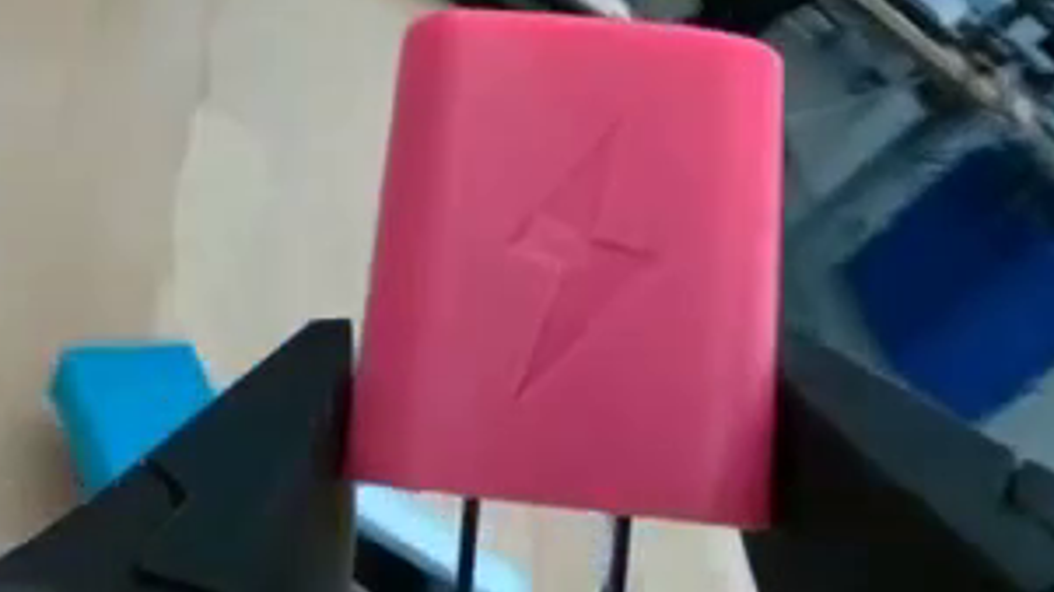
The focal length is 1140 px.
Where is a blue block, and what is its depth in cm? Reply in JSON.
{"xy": [127, 390], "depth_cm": 26.5}
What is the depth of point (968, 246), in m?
2.940
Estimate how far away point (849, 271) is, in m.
3.239
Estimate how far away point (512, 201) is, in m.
0.086
